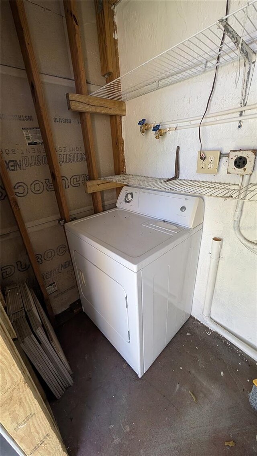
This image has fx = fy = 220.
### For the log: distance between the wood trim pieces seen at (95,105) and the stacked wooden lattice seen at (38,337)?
~1.5 metres

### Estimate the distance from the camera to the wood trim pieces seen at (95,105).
~1.5 metres

